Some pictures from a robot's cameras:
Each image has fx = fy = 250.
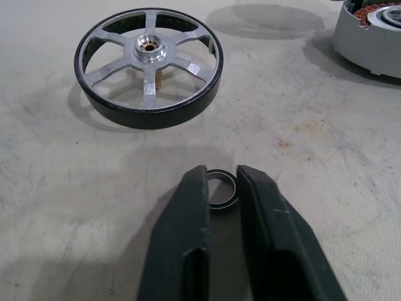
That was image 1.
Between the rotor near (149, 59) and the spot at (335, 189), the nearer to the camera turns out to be the spot at (335, 189).
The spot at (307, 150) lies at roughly 0.120 m from the camera.
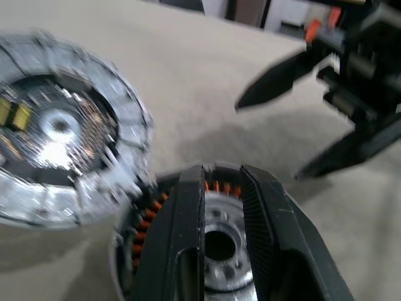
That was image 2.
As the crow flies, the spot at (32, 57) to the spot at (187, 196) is 0.094 m.
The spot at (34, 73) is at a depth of 0.107 m.
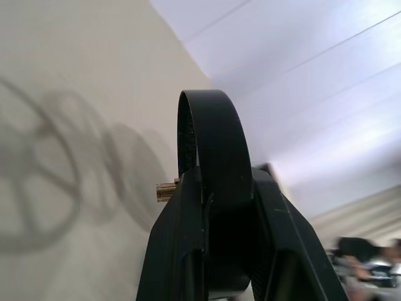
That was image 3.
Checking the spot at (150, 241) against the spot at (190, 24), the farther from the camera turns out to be the spot at (190, 24).
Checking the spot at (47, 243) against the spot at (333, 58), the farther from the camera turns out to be the spot at (333, 58).
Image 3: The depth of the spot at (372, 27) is 0.728 m.
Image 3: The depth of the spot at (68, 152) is 0.152 m.
